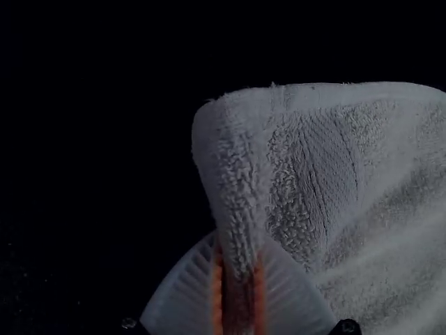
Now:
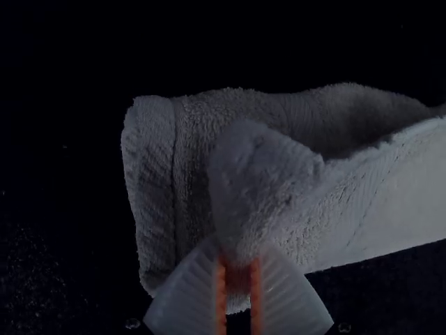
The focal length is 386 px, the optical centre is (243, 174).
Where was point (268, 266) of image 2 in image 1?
moved
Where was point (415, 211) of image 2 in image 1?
out of view
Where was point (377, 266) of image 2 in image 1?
out of view
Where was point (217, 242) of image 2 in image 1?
moved
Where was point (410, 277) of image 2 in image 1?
out of view
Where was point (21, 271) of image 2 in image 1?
out of view
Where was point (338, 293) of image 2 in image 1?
out of view
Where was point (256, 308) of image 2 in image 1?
on the gripper
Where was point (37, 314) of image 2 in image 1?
out of view
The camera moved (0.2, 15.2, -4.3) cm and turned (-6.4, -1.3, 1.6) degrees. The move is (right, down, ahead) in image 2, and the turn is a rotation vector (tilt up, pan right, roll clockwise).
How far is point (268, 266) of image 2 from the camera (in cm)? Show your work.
Same point in image 1: it moved, so can't triangulate
Depth ≈ 12.2 cm
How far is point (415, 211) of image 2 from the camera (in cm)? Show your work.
Same point in image 1: out of view, so can't triangulate
Depth ≈ 18.2 cm
